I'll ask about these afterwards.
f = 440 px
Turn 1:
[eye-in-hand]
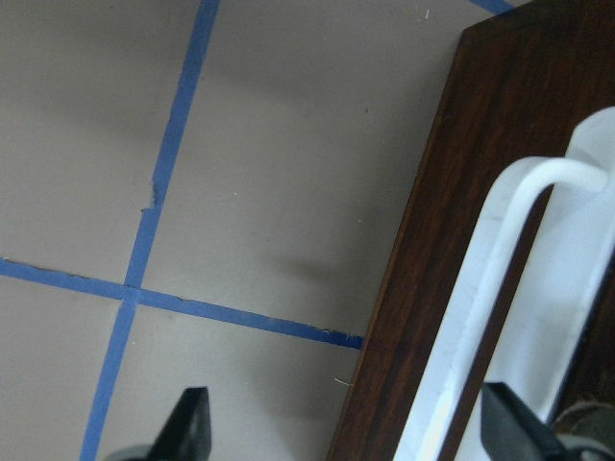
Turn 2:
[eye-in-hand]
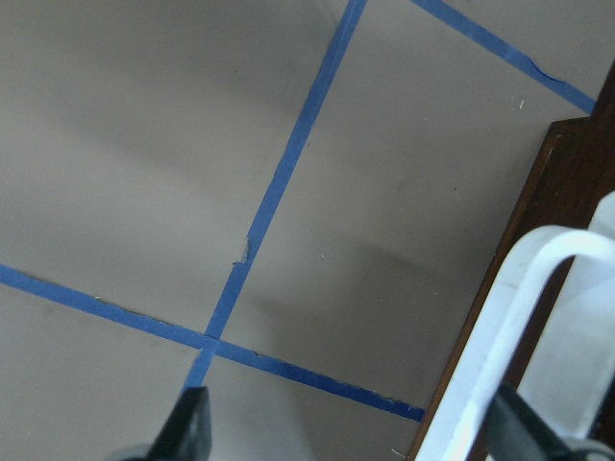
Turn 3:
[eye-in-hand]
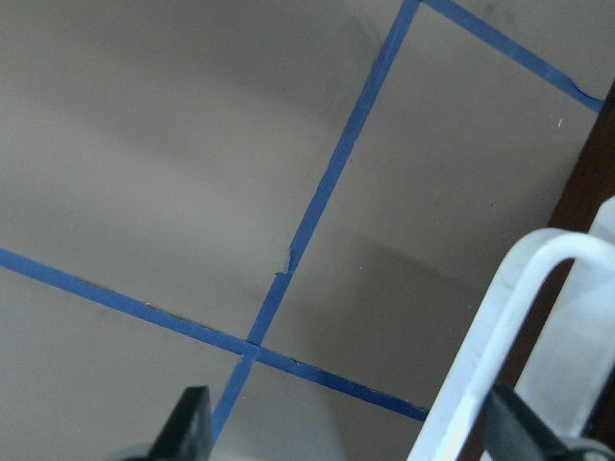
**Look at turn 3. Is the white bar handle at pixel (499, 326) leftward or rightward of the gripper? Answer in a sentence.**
To reach the white bar handle at pixel (499, 326), the hand has to go right.

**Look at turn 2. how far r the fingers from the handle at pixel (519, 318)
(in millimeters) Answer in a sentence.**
Measured at the fingertips, my distance to the handle at pixel (519, 318) is 66 mm.

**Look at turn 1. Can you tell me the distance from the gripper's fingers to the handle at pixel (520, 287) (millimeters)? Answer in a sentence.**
The straight-line distance between the gripper tips and the handle at pixel (520, 287) is 74 mm.

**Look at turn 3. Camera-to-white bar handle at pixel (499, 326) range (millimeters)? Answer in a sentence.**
Seen from the camera, the white bar handle at pixel (499, 326) lies at a depth of 151 mm.

